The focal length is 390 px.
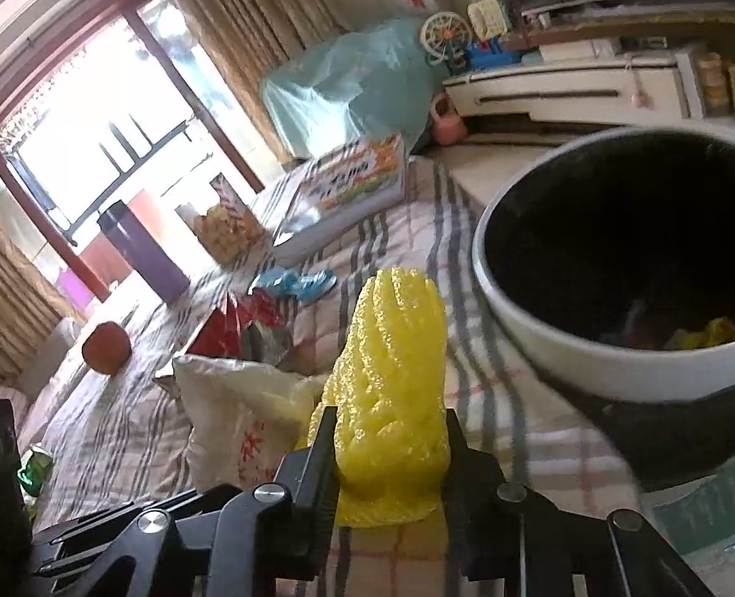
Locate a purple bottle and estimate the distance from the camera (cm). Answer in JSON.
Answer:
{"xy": [144, 249], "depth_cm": 56.3}

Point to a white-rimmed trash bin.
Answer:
[652, 352]

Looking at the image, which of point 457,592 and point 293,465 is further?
point 457,592

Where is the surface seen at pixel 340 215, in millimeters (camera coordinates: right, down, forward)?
(-27, -83, 386)

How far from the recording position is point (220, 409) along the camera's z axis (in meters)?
0.168

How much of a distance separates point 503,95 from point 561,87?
1.041 ft

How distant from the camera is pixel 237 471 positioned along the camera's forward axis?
159 millimetres

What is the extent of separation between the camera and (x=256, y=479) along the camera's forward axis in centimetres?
15.8

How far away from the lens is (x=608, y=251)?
0.254 metres

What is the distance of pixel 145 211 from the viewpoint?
134.00 inches

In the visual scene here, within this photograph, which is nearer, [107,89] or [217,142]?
[217,142]

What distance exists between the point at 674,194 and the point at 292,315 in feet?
1.004

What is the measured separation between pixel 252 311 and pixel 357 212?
17.9cm

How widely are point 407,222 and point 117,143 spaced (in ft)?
13.371

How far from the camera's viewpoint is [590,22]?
2.991ft

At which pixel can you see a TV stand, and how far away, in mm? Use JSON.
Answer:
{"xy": [601, 83], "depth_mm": 1003}

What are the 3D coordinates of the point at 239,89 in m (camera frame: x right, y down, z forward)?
(-0.829, -1.345, 2.180)

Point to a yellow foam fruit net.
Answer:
(393, 377)

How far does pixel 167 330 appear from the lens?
0.517 meters

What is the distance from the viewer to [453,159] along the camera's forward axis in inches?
66.88
